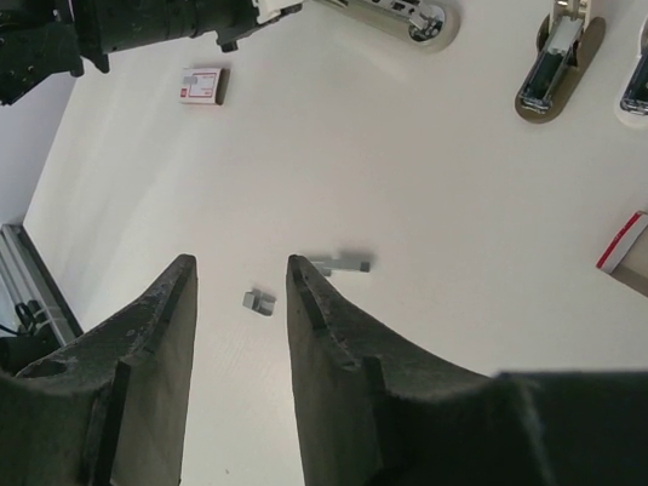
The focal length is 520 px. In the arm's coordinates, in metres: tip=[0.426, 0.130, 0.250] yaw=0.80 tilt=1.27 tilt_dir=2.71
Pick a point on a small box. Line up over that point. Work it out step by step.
Small box: at (205, 80)
Going straight down, the gripper lands at: (531, 298)
Gap right in the image ≈ -0.292 m
Gap up in the image ≈ 0.242 m
Image right, in the arm's axes = (cos(yaw), sin(yaw)) = (cos(0.80), sin(0.80)) = (0.697, 0.717)
Image up, in the arm's axes = (-sin(yaw), cos(yaw)) = (-0.717, 0.697)
Move = gap right × image right + gap up × image up = -0.292 × (0.697, 0.717) + 0.242 × (-0.717, 0.697) = (-0.377, -0.041) m
New position = tip + move = (0.426, 0.130) + (-0.377, -0.041) = (0.049, 0.089) m
Distance to move = √((-0.377)² + (-0.041)²) = 0.379 m
Already lined up (within 0.02 m)? 0.379 ≥ 0.02, so no
